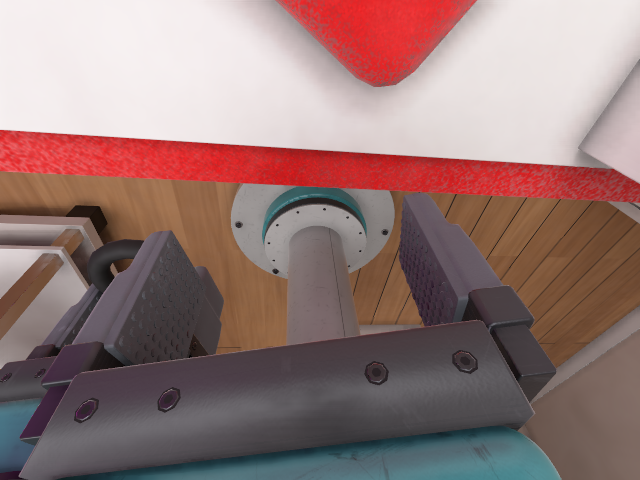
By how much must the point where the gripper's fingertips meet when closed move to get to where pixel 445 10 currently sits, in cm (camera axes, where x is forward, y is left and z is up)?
(4.2, -8.6, 13.9)

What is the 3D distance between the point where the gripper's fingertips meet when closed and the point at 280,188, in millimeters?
759

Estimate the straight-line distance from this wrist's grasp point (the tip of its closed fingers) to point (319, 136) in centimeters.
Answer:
17.6

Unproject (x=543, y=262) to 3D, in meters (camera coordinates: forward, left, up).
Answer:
(1.241, -0.950, -0.096)

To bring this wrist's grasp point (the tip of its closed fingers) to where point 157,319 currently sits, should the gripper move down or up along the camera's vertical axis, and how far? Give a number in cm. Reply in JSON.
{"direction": "down", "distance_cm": 2.5}

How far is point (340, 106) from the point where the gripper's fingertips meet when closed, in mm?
179

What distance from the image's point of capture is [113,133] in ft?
0.856

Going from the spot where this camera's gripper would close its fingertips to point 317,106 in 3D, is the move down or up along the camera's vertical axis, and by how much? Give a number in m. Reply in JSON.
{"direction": "up", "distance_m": 0.121}

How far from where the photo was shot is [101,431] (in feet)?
0.189

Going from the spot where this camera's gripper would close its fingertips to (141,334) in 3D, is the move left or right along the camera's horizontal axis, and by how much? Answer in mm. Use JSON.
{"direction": "left", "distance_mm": 46}

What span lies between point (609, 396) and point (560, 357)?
10.70 inches

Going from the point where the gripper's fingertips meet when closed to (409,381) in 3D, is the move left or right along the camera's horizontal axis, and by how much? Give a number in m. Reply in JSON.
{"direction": "right", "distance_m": 0.029}

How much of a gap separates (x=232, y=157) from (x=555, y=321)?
192.8cm

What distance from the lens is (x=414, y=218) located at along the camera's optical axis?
10.6 cm

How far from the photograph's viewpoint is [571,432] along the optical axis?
73.31 inches

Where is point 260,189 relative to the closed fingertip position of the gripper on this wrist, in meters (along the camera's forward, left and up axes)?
(0.733, 0.165, 0.152)

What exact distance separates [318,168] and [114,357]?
261mm

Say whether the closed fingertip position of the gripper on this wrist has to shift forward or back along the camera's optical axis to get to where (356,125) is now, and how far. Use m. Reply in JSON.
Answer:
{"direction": "forward", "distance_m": 0.140}

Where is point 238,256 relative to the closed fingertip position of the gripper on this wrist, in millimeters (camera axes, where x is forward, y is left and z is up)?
(967, 295, -59)

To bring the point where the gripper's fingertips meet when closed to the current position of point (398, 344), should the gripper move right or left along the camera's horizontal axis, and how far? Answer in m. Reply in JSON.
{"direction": "right", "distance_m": 0.028}
